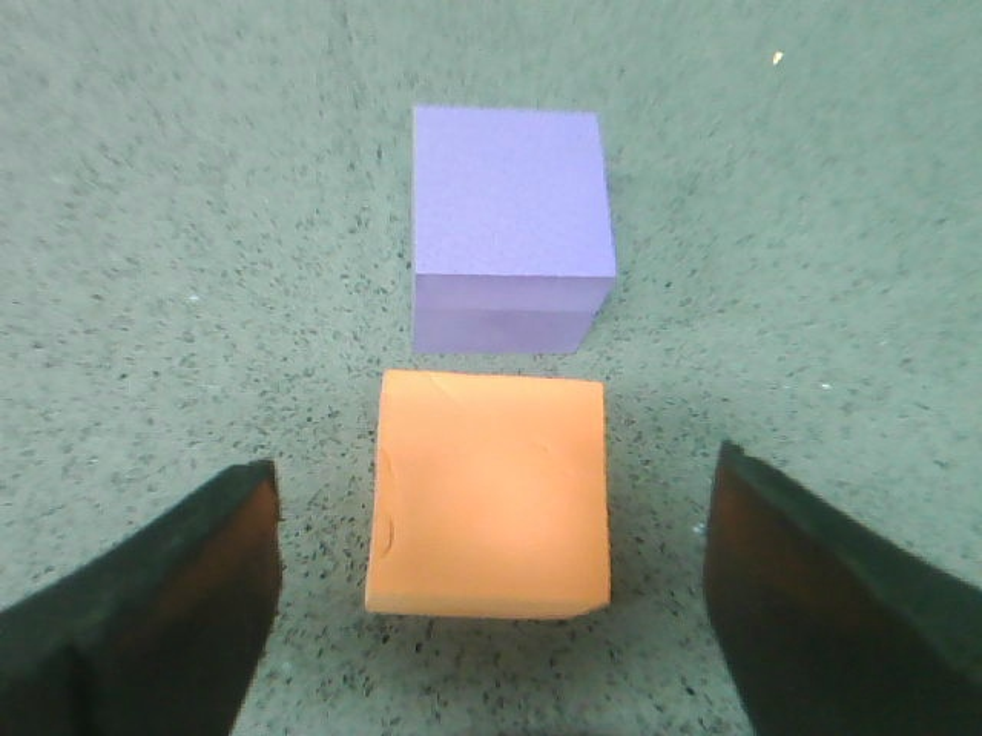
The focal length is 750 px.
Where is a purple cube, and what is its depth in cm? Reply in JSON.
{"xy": [516, 264], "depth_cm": 22.5}
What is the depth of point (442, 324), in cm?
25.2
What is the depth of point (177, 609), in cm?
7.9
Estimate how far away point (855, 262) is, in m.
0.311
